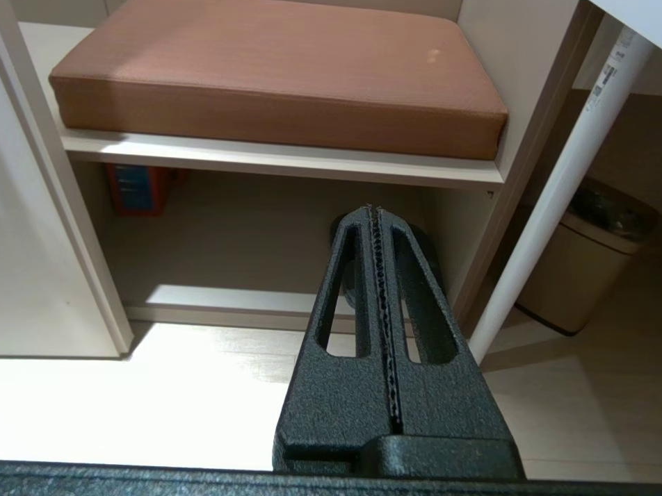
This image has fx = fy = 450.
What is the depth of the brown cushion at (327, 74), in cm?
68.9
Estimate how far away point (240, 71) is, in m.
0.68
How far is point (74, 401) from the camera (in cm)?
81.4
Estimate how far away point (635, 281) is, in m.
1.14
